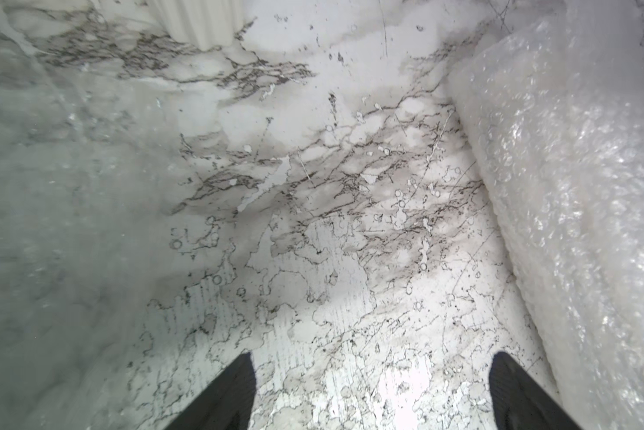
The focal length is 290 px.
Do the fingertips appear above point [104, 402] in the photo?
yes
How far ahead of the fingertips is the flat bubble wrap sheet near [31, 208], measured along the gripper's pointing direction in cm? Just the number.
7.2
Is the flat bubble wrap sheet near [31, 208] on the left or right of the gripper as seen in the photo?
left
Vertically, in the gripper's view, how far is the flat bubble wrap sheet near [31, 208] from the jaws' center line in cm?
up 1.6
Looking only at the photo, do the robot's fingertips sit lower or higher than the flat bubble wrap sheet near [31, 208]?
lower
